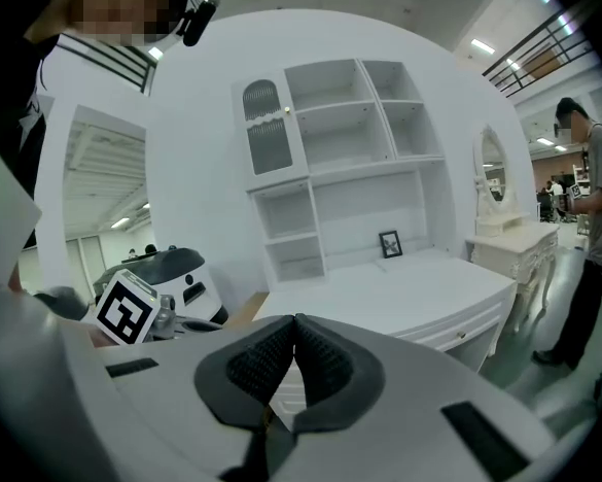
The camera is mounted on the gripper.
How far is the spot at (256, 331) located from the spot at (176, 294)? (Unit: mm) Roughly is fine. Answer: 751 millimeters.
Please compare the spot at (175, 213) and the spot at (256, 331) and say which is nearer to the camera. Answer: The spot at (256, 331).
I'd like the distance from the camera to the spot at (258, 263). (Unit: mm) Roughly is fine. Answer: 1017 millimeters.
